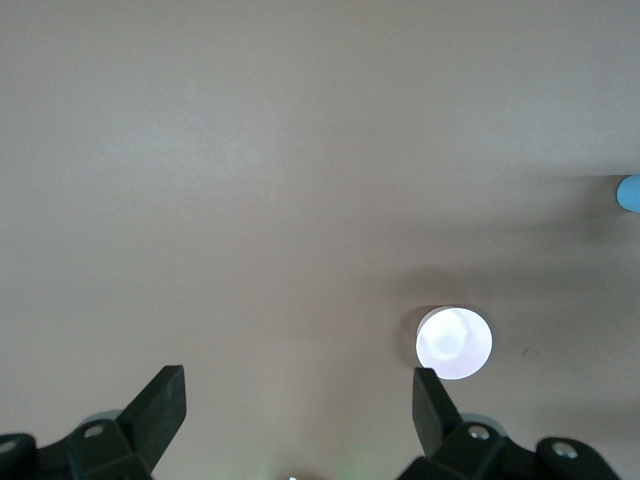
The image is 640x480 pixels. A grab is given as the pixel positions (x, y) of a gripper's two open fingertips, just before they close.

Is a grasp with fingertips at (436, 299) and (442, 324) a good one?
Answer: Yes

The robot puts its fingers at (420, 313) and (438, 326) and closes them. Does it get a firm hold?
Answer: Yes

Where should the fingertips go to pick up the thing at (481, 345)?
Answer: [[461, 331], [485, 313]]

